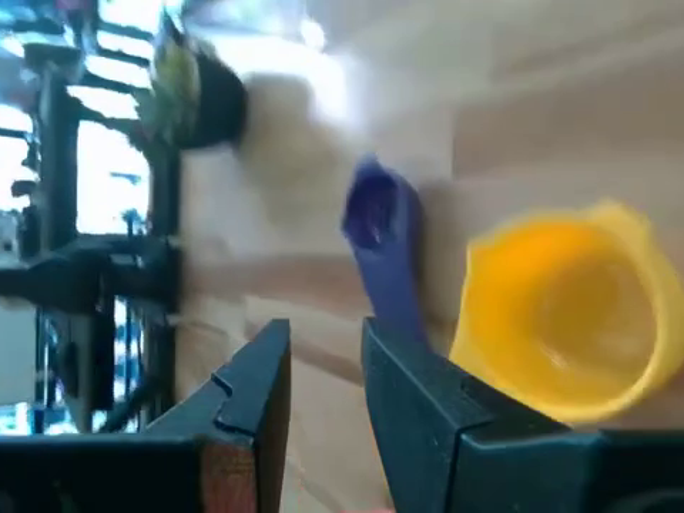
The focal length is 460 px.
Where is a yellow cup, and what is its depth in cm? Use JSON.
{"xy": [570, 321], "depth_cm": 19.2}
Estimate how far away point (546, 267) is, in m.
0.189
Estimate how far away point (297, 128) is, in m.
0.388
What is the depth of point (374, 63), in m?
0.307
